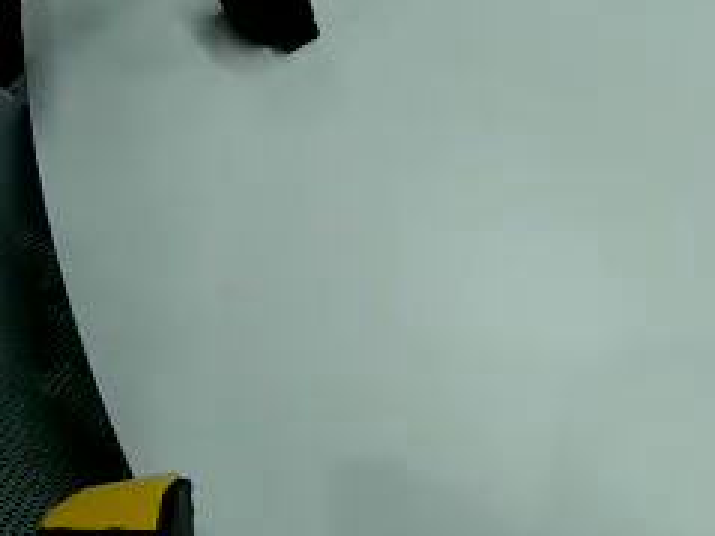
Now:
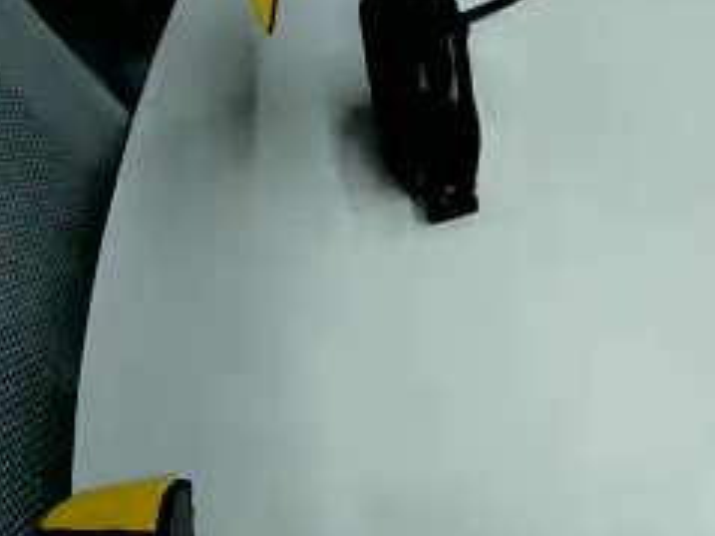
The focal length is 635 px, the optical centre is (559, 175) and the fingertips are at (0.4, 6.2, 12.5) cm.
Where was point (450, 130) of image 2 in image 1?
out of view
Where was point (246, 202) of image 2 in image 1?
[143, 95]
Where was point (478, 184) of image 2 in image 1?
[315, 23]
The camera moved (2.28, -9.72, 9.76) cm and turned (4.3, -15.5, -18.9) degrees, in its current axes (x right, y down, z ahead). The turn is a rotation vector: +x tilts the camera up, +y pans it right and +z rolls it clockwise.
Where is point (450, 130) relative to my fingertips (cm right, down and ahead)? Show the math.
In image 1: out of view, so can't triangulate
Depth by eye ~ 28.1 cm
Right of the camera = (x - centre x) * depth / focal length = (450 - 559) * 28.1 / 635 = -4.8 cm
Down from the camera = (y - centre y) * depth / focal length = (130 - 175) * 28.1 / 635 = -2.0 cm
From the fingertips = (right, down, depth) - fingertips = (-4.8, -2.0, 28.1) - (0.4, 6.2, 12.5) = (-5.2, -8.2, 15.6) cm
Between the fingers? no
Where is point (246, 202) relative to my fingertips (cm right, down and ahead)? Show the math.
In image 1: (143, 95)
Lens distortion: too large to triangulate
Depth by eye ~ 28.8 cm
Right of the camera ~ -15.5 cm
Down from the camera ~ 1.3 cm
From the fingertips = (right, down, depth) - fingertips = (-15.5, 1.3, 28.8) - (0.4, 6.2, 12.5) = (-15.9, -4.9, 16.3) cm
Between the fingers? no
